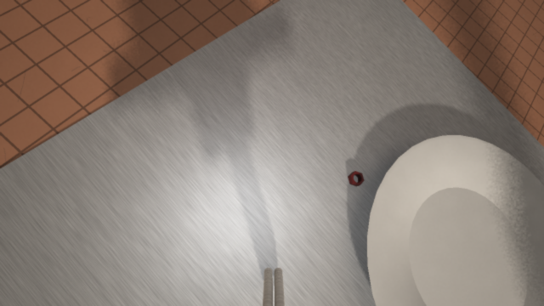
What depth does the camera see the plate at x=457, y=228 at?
~19.9 cm
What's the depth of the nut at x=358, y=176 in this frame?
~19.4 cm
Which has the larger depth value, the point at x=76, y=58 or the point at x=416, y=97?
The point at x=416, y=97
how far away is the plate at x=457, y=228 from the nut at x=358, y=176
~8.8 cm
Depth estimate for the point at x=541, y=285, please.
~19.9 cm
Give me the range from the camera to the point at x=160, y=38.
~19.0 cm
